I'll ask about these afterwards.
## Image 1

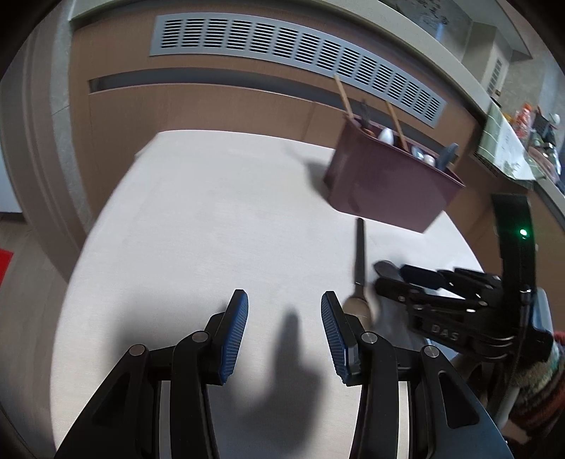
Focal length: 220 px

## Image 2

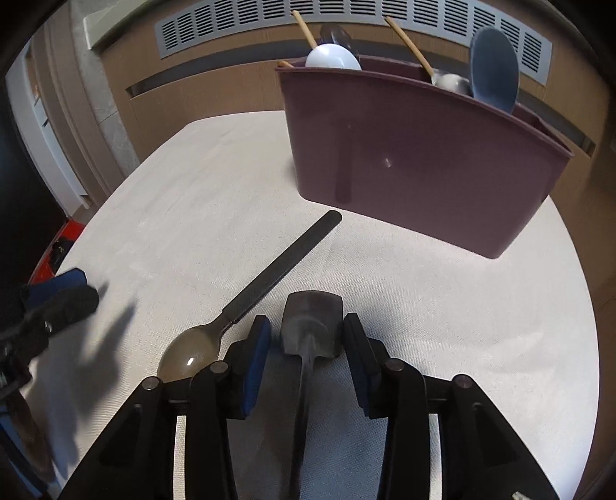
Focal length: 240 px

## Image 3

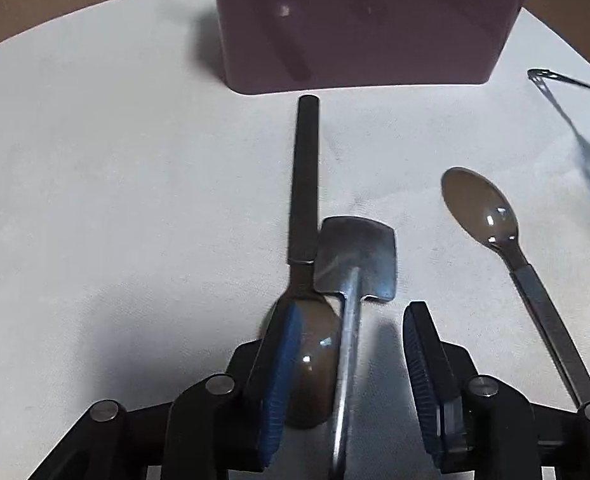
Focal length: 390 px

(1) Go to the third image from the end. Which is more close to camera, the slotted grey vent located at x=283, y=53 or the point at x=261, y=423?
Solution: The point at x=261, y=423 is the nearer one.
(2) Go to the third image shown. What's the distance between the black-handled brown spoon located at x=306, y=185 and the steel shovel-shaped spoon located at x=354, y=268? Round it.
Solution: Somewhere around 2 inches.
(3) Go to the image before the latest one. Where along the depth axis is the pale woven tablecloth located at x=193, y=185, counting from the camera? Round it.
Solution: I'd estimate 8 inches.
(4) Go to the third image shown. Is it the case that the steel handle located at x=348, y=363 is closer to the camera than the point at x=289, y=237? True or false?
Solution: True.
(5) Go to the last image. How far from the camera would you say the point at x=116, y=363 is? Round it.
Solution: The depth is 5 inches.
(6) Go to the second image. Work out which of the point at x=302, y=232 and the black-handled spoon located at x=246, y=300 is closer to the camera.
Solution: The black-handled spoon located at x=246, y=300, by the look of it.
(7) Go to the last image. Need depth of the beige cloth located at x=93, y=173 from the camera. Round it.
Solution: I'd estimate 7 inches.
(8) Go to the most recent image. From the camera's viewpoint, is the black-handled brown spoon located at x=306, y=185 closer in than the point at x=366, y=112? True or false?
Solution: True.
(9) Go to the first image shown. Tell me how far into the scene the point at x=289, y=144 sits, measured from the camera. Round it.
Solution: The depth is 14 inches.
